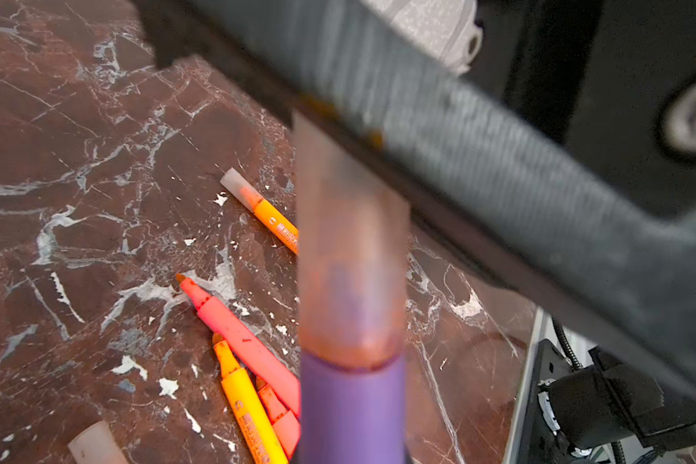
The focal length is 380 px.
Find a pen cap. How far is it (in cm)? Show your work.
Position in the image: (232, 179)
Edge pixels: (225, 173), (257, 204)
Size in pixels = √((257 − 225)² + (204 − 173)²) = 45 px
Real size ≈ 3.6 cm
Distance from the camera = focal length × real size ÷ size in pixels = 380 × 3.6 ÷ 45 = 30.4 cm
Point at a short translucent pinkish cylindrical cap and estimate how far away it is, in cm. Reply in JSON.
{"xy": [99, 456], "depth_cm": 16.9}
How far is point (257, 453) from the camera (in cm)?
21.0
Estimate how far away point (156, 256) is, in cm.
25.0
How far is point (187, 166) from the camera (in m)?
0.309
